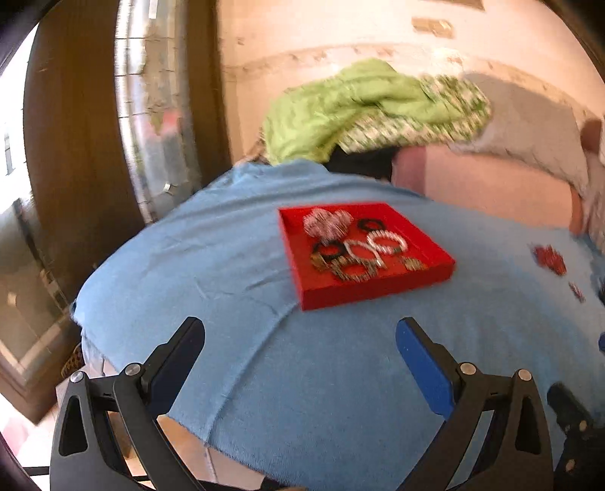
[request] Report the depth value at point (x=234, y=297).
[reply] about 289 mm
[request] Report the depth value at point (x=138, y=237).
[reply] about 440 mm
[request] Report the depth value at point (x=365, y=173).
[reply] about 739 mm
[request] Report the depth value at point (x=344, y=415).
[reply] about 161 mm
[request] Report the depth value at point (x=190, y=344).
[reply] about 88 mm
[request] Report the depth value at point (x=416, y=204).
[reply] about 568 mm
